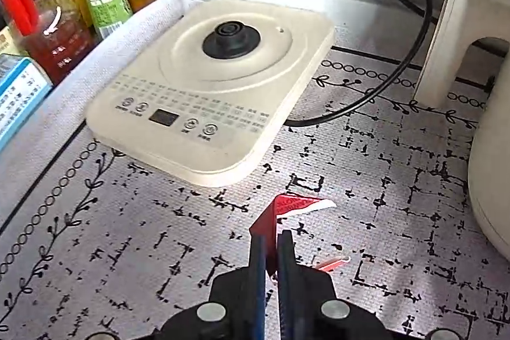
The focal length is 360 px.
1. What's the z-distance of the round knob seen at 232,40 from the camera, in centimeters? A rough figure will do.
32 centimeters.
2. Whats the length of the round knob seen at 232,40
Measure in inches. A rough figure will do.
2 inches.
